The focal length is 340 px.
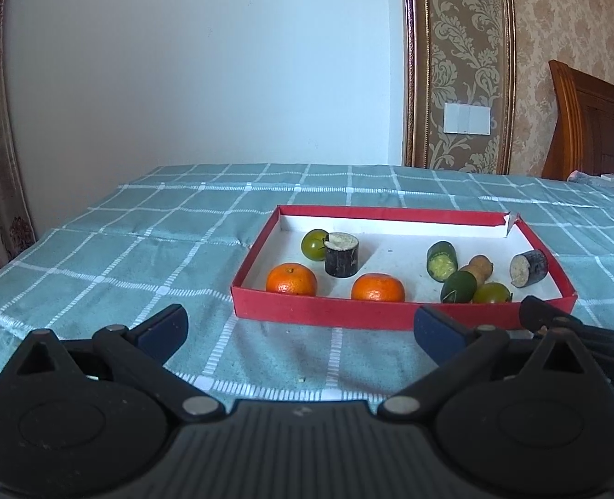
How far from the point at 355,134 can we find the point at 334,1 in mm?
393

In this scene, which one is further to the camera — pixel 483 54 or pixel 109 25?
pixel 483 54

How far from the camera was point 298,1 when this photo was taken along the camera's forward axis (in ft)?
2.421

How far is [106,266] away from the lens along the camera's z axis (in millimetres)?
355

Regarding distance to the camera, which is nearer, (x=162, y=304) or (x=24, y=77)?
(x=162, y=304)

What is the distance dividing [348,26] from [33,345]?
97.3cm

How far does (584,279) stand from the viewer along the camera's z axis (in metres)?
0.306

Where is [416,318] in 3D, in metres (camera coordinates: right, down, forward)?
(0.045, 0.029, 0.133)

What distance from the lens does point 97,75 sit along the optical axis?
0.745 meters

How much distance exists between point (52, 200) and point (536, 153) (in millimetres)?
1676

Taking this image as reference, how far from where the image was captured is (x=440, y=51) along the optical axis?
2.517 ft

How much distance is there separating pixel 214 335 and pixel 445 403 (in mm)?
231

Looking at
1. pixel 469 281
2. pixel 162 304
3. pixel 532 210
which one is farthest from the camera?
pixel 532 210

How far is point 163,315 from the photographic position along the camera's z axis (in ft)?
0.384

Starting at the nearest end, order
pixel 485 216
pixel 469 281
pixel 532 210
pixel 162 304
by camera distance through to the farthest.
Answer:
pixel 469 281 → pixel 162 304 → pixel 485 216 → pixel 532 210

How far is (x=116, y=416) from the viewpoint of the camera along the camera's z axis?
0.172ft

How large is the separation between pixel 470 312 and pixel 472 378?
193mm

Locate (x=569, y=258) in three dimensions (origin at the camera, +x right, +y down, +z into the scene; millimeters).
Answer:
(339, 19, 347)

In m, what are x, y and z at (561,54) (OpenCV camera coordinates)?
(0.954, -0.692, 0.844)

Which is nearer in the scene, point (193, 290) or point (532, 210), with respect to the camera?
point (193, 290)

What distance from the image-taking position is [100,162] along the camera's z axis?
2.836 feet

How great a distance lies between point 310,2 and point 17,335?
3.108ft

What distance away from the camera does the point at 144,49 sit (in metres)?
0.743
